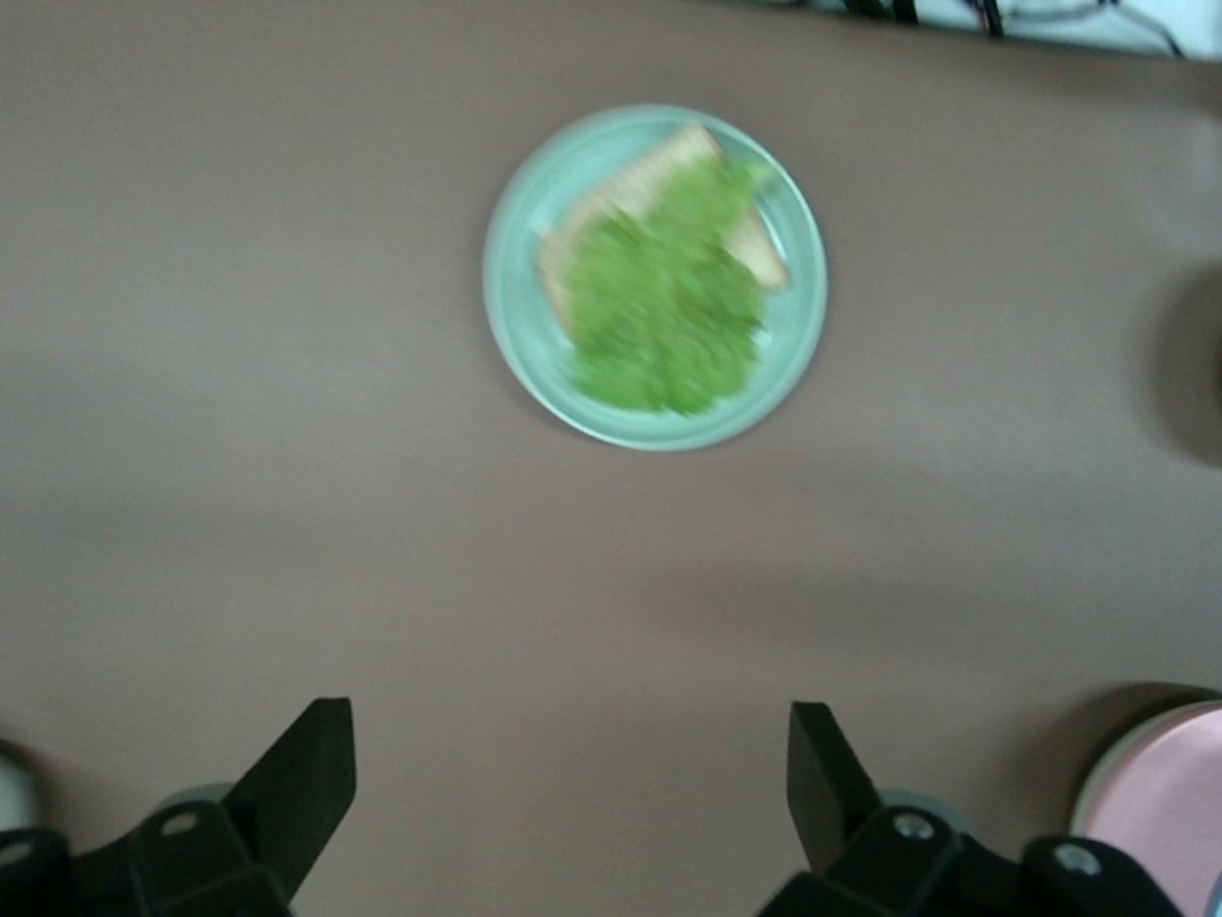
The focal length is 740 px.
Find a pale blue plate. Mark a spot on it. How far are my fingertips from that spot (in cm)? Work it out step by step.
Where the fingertips would meet: at (570, 746), depth: about 16.4 cm
Pale blue plate: at (600, 144), depth: about 44.0 cm
Ahead = object depth - fingertip depth = 44.0 - 16.4 = 27.6 cm
Right of the fingertips: about 0.1 cm
Down from the fingertips: about -25.4 cm
Distance = sqrt(ahead^2 + right^2 + down^2) = sqrt(27.6^2 + 0.1^2 + (-25.4)^2) = 37.5 cm
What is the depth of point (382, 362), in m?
0.46
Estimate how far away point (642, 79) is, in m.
0.45
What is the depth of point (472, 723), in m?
0.47
